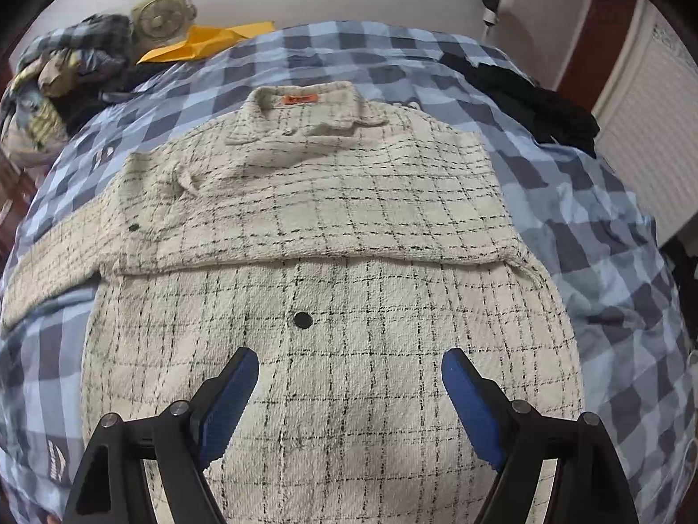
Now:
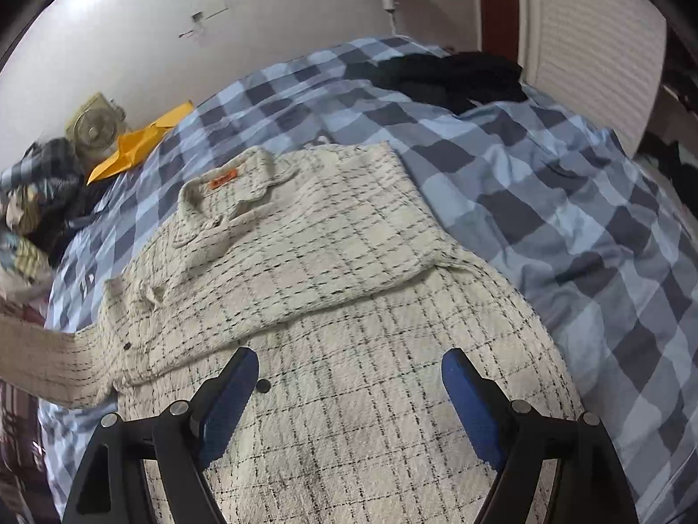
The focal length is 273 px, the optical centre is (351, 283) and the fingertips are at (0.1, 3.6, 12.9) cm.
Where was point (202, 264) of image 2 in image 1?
[263, 166]
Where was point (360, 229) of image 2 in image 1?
[445, 199]
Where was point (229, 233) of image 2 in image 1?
[305, 147]
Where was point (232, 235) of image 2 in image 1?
[307, 151]
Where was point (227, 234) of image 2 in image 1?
[303, 148]
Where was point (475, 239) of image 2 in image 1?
[538, 254]
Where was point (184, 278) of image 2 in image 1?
[238, 173]
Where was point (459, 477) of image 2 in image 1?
[480, 471]
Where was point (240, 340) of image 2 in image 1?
[288, 261]
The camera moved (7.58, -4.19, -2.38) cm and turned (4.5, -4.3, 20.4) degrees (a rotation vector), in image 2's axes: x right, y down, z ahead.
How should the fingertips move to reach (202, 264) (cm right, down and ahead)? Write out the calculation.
Match in image 1: (263, 166)
Lens distortion: too large to triangulate
Depth by eye ≈ 30.2 cm
Right of the camera ≈ -18.6 cm
Down from the camera ≈ -2.4 cm
From the fingertips = (right, down, depth) − fingertips = (-18.6, -2.4, 30.2) − (0.1, 3.6, 12.9) = (-18.7, -6.0, 17.3) cm
Between the fingers? no
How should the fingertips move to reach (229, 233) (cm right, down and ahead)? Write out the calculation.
Match in image 1: (305, 147)
Lens distortion: significant, but it mostly cancels in the depth
Without the rotation = (305, 147) rotated by (-4.5, 4.3, -20.4) degrees = (288, 194)
Parallax in x = 288 − 229 = 59 px
Pixels from centre = 288 − 351 = -63 px
Depth = (focal length × move right − pixels from centre × move ahead) / parallax = (273 × 7.58 − (-63) × (-2.38)) / 59 = (2069.34 − 149.94) / 59 = 1919.4 / 59 = 32.5 cm
Right of the camera ≈ -15.9 cm
Down from the camera ≈ -6.5 cm
From the fingertips = (right, down, depth) − fingertips = (-15.9, -6.5, 32.5) − (0.1, 3.6, 12.9) = (-16.0, -10.1, 19.6) cm
Between the fingers? no
